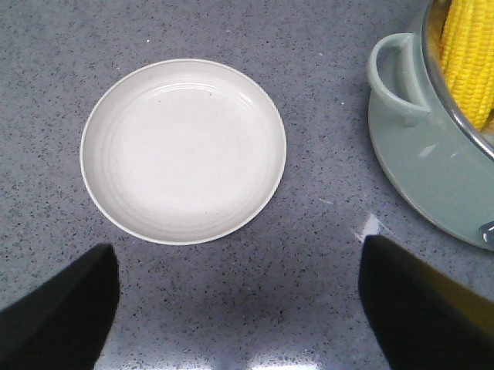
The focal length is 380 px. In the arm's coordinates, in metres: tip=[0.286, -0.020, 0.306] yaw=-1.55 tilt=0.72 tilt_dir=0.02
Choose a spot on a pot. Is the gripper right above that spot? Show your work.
Pot: pixel (436, 159)
Spot straight below the gripper: (231, 292)
Offset right in the picture ≈ 0.154 m
Offset up in the picture ≈ 0.093 m
Picture right, in the arm's axes = (cos(yaw), sin(yaw)) = (cos(-1.55), sin(-1.55)) = (0.021, -1.000)
Picture up, in the arm's axes = (-sin(yaw), cos(yaw)) = (1.000, 0.021)
Move = offset right × picture right + offset up × picture up = 0.154 × (0.021, -1.000) + 0.093 × (1.000, 0.021) = (0.096, -0.152) m
New position = tip + move = (0.286, -0.020) + (0.096, -0.152) = (0.382, -0.172) m
Length of the move = √(0.096² + (-0.152)²) = 0.180 m
Lined up (within 0.02 m)? 0.180 ≥ 0.02, so no
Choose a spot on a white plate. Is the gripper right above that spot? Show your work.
White plate: pixel (184, 142)
Spot straight below the gripper: (231, 292)
Offset right in the picture ≈ -0.048 m
Offset up in the picture ≈ 0.143 m
Picture right, in the arm's axes = (cos(yaw), sin(yaw)) = (cos(-1.55), sin(-1.55)) = (0.021, -1.000)
Picture up, in the arm's axes = (-sin(yaw), cos(yaw)) = (1.000, 0.021)
Move = offset right × picture right + offset up × picture up = -0.048 × (0.021, -1.000) + 0.143 × (1.000, 0.021) = (0.142, 0.051) m
New position = tip + move = (0.286, -0.020) + (0.142, 0.051) = (0.428, 0.031) m
Length of the move = √(0.142² + 0.051²) = 0.151 m
Lined up (within 0.02 m)? 0.151 ≥ 0.02, so no
